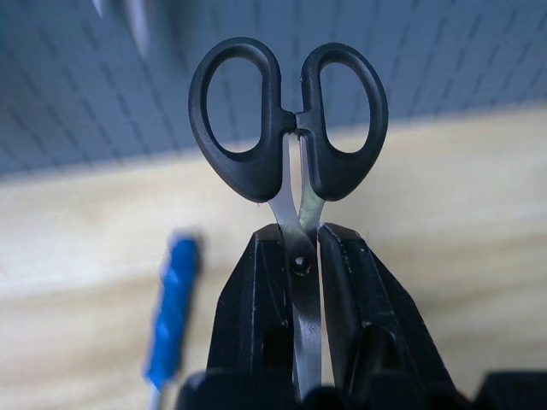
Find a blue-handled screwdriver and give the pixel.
(173, 308)

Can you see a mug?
Nope.

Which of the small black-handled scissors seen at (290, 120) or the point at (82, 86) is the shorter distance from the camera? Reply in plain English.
The small black-handled scissors seen at (290, 120), it seems.

